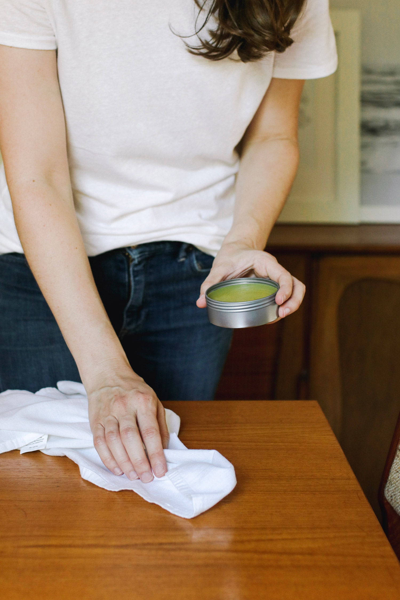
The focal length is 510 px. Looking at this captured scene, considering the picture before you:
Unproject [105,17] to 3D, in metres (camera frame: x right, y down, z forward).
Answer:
(-0.14, -0.43, 0.78)

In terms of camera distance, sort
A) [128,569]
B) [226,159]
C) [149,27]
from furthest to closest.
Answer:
[226,159], [149,27], [128,569]

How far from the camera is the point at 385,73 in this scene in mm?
1872

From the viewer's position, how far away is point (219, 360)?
3.55ft

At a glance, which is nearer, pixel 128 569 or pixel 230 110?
pixel 128 569

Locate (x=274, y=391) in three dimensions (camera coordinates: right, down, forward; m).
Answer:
(0.26, 0.32, 1.77)

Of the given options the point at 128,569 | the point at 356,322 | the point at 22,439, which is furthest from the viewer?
the point at 356,322

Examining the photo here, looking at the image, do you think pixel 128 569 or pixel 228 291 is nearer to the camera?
pixel 128 569

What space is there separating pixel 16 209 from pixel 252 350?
111 cm

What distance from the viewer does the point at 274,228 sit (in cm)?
184

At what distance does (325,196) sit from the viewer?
1.89 m

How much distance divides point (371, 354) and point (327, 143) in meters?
0.77

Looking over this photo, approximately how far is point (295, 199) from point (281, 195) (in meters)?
0.94

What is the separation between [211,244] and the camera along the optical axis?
979mm

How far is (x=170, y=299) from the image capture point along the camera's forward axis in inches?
38.6

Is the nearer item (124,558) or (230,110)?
(124,558)

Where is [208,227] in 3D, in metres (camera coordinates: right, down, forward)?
(0.02, -0.14, 0.97)

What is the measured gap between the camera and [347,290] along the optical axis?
5.42 ft

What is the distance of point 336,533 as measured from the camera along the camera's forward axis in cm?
52

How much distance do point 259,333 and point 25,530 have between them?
1.25 m

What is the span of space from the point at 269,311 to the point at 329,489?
0.24 metres

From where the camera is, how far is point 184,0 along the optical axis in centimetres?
82

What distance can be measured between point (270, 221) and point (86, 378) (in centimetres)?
47
